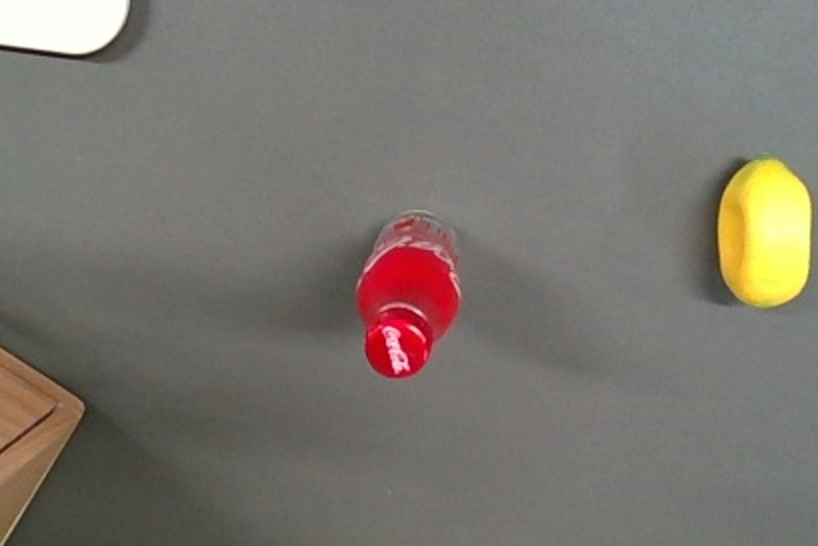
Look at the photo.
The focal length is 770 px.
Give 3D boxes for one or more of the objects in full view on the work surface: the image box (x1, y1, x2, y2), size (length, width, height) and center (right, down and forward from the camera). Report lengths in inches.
- red bottle: [356, 212, 462, 378]; [1.8, 1.6, 7.2]; [0.1, -0.1, 15.6] in
- yellow lemon: [718, 156, 812, 308]; [3.0, 1.6, 2.0]; [7.9, -1.0, 17.7] in

